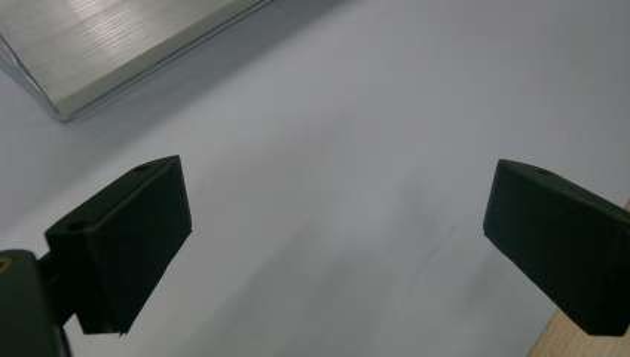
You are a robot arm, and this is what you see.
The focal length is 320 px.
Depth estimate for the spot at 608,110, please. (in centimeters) 16.7 centimeters
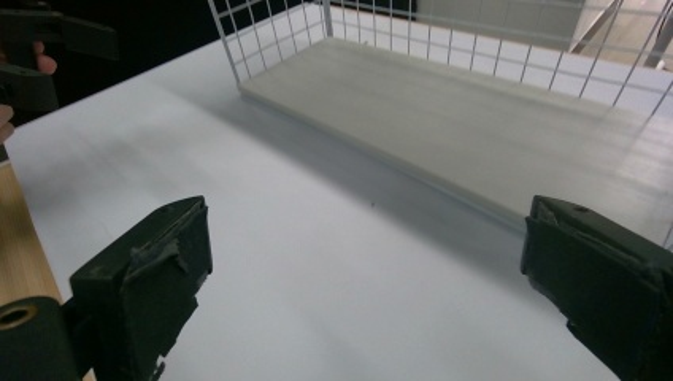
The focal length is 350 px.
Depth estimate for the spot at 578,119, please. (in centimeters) 27.4 centimeters
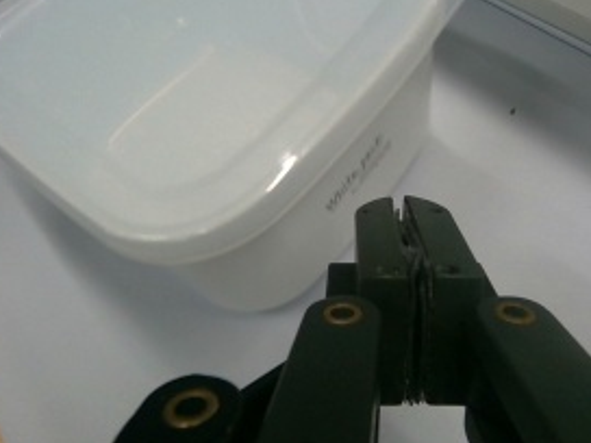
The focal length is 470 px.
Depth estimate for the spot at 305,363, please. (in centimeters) 6.1 centimeters
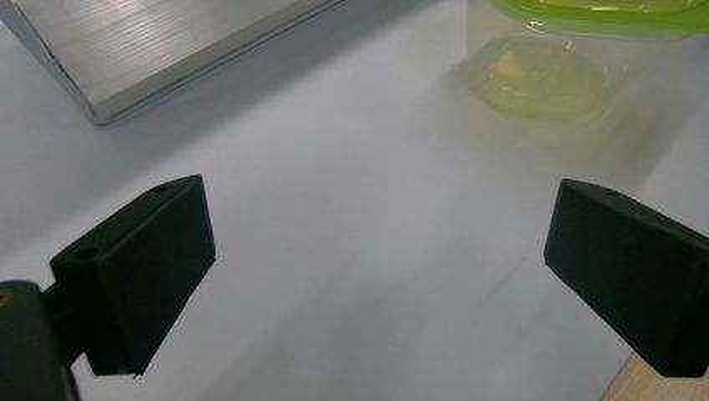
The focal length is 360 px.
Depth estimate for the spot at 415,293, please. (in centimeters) 13.8 centimeters
